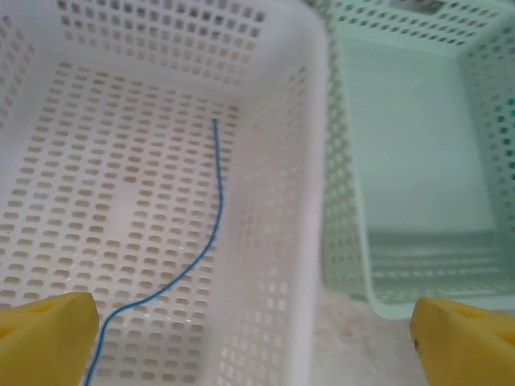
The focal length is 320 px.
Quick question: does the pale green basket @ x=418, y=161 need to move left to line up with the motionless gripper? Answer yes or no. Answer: Yes.
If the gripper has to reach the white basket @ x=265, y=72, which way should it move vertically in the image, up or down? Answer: Up.
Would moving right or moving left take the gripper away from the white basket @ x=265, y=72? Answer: Left.
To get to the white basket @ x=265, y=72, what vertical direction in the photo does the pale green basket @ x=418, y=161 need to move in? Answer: Up.
